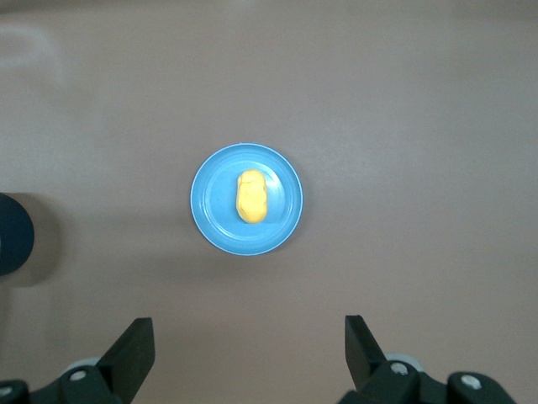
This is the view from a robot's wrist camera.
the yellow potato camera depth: 54.0 cm
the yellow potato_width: 4.9 cm
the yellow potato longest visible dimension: 9.1 cm
